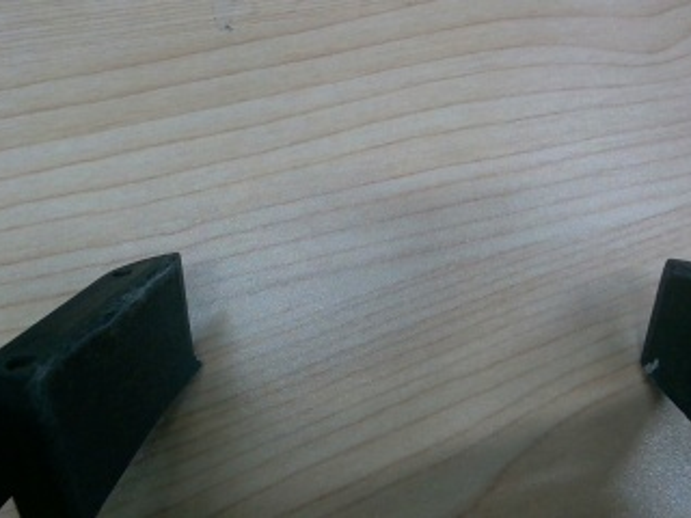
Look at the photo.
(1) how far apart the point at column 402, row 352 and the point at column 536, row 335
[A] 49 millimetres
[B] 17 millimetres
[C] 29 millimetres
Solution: C
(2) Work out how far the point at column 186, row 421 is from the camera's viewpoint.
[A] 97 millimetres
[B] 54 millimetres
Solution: A
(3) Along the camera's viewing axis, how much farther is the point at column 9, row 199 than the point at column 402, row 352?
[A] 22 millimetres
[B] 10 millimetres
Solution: A
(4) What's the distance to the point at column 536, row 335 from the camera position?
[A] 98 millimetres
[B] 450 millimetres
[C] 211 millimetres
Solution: A
